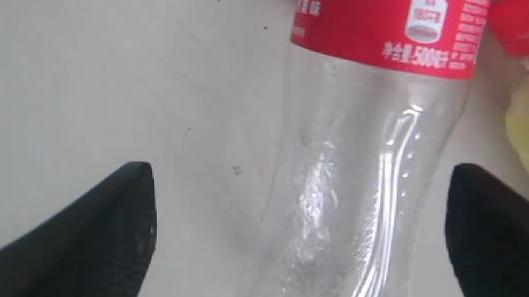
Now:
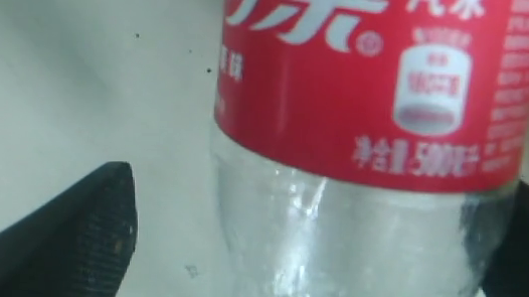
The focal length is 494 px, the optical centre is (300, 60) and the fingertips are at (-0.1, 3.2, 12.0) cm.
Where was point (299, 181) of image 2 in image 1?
[347, 70]
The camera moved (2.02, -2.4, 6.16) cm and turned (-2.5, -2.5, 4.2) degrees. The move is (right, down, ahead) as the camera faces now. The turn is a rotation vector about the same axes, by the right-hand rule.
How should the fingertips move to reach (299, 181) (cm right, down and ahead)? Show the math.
Match in image 1: (347, 70)
Lens distortion: small
With the camera's turn undone = (347, 70) rotated by (2.5, 2.5, -4.2) degrees = (369, 44)
Disparity in y = 44 - 181 = -137 px
Pixels from centre = 44 - 60 = -16 px
Depth = (focal length * move down - pixels from centre * move ahead) / disparity = (494 * (-2.4) - (-16) * 6.16) / (-137) = (-1185.6 - (-98.56)) / (-137) = -1087.04 / (-137) = 7.9 cm
Right of the camera = (x - centre x) * depth / focal length = (299 - 300) * 7.9 / 494 = 0.0 cm
Down from the camera = (y - centre y) * depth / focal length = (181 - 60) * 7.9 / 494 = 1.9 cm
From the fingertips = (right, down, depth) - fingertips = (0.0, 1.9, 7.9) - (-0.1, 3.2, 12.0) = (0.1, -1.3, -4.1) cm
Between the fingers? no
